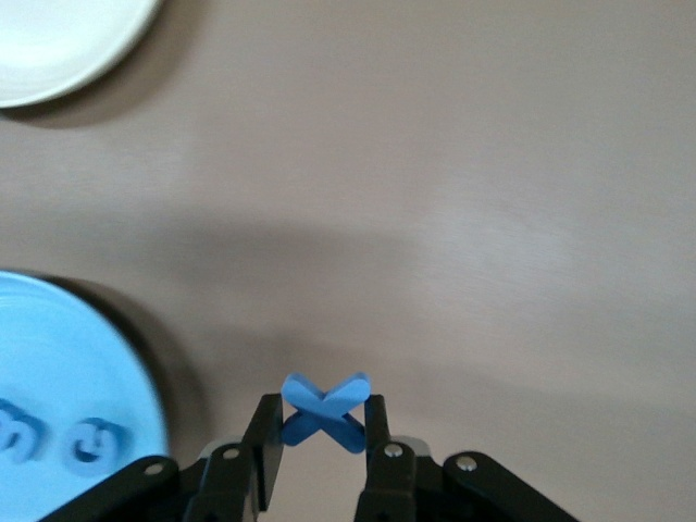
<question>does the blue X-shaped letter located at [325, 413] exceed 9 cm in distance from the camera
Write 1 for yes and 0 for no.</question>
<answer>1</answer>
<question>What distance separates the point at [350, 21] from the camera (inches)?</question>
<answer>9.1 in</answer>
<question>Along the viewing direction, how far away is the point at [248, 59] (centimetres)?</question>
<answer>23.6 cm</answer>
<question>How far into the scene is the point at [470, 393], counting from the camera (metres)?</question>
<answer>0.236 m</answer>
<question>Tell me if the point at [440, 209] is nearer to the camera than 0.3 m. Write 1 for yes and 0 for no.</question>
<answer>1</answer>
